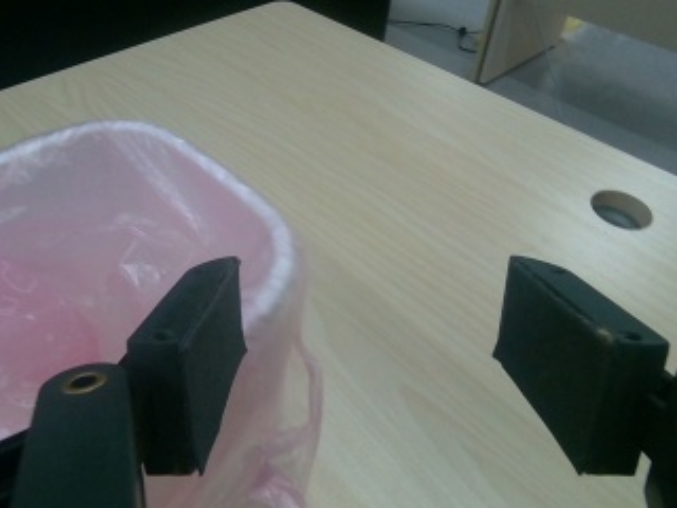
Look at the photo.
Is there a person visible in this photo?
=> No, there is nobody in view.
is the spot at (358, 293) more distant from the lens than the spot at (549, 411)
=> Yep
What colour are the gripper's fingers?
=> The gripper's fingers are black.
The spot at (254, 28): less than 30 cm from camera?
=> Nope
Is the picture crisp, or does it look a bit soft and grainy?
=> It looks a bit soft and grainy, with fairly dim lighting.
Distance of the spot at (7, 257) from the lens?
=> 17.2 cm
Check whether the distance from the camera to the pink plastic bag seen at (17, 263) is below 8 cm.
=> Nope
